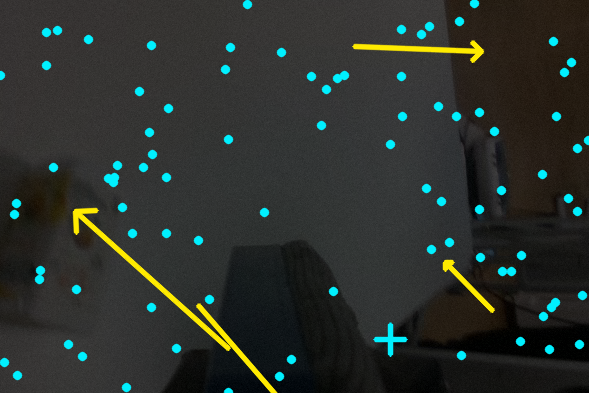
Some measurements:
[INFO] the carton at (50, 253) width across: 5 cm
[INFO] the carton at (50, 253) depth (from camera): 30 cm
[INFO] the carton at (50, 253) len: 8 cm
